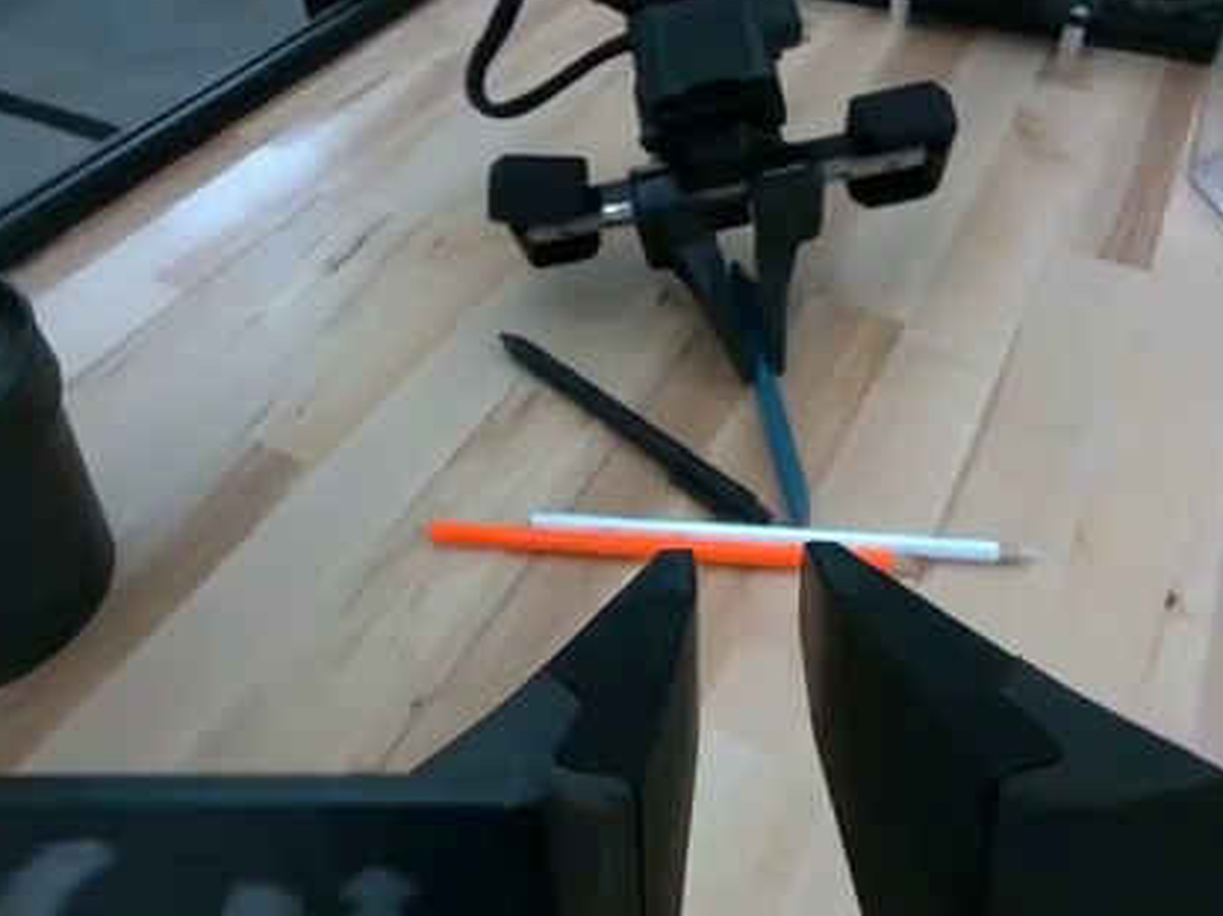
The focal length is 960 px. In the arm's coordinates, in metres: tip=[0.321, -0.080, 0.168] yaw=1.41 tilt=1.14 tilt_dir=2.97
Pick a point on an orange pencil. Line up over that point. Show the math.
Orange pencil: pixel (458, 534)
Spot straight below the gripper: below the picture
Error right in the picture ≈ -0.080 m
Error up in the picture ≈ 0.147 m
Picture right, in the arm's axes = (cos(yaw), sin(yaw)) = (cos(1.41), sin(1.41)) = (0.160, 0.987)
Picture up, in the arm's axes = (-sin(yaw), cos(yaw)) = (-0.987, 0.160)
Move = error right × picture right + error up × picture up = -0.080 × (0.160, 0.987) + 0.147 × (-0.987, 0.160) = (-0.158, -0.055) m
New position = tip + move = (0.321, -0.080) + (-0.158, -0.055) = (0.163, -0.135) m
Length of the move = √((-0.158)² + (-0.055)²) = 0.167 m
Lined up to begin with (within 0.02 m)? 0.167 ≥ 0.02, so no
